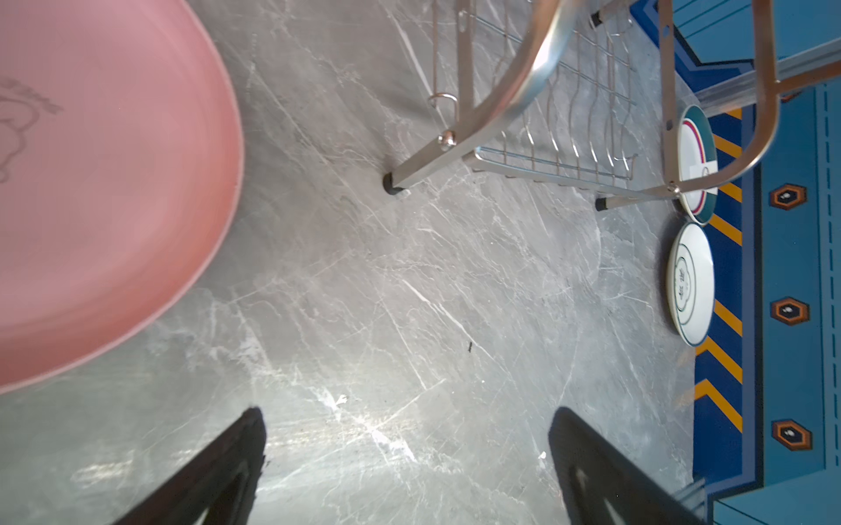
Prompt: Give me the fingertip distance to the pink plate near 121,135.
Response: 191 millimetres

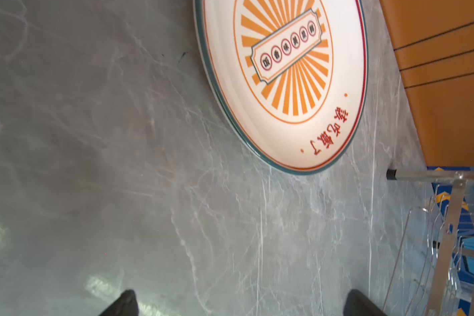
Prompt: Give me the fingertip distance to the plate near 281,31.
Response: 194 millimetres

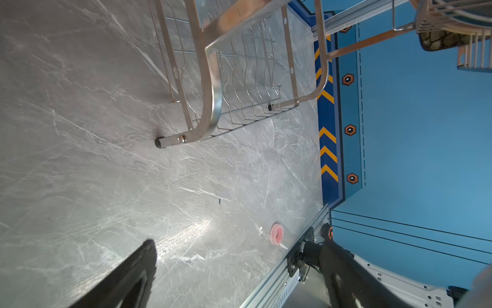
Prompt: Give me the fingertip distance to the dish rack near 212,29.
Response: 134 millimetres

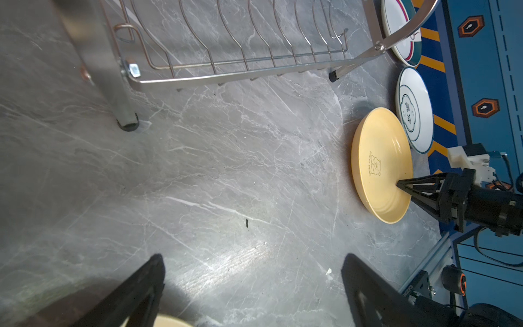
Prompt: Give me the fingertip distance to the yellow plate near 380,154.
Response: 388 millimetres

